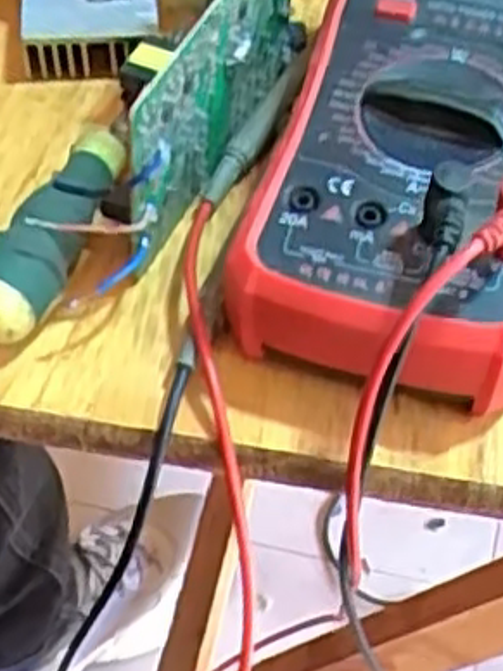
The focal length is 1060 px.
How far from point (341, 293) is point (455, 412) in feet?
0.167

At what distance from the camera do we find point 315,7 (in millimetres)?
437

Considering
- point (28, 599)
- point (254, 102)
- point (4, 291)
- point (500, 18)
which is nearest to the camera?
point (4, 291)

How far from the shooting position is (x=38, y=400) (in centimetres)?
29.8

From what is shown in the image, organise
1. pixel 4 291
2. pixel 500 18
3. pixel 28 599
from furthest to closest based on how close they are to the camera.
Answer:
1. pixel 28 599
2. pixel 500 18
3. pixel 4 291

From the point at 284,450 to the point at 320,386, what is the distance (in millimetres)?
26

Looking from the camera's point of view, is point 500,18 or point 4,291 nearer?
point 4,291

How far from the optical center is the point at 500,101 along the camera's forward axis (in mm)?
314

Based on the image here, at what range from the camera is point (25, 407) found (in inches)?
11.77

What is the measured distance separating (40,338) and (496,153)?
14.0 cm

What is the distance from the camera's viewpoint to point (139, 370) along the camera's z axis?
308 mm

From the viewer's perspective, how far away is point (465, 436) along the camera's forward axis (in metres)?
0.295

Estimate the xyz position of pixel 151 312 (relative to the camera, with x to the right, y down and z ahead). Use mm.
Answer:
(-30, -6, 323)

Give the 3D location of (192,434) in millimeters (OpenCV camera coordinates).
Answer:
(-16, 28, 294)

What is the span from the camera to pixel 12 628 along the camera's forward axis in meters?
0.664

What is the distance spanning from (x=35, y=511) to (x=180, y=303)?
402 mm

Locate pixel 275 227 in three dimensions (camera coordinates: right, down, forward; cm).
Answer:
(0.7, -2.9, 29.5)

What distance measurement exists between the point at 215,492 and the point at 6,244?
0.485 metres

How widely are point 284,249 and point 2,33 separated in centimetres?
18.1

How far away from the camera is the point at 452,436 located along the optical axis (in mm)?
295

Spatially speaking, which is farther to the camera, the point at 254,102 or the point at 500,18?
the point at 254,102

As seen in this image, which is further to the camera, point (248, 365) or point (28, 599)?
point (28, 599)

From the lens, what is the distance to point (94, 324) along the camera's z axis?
0.318 metres
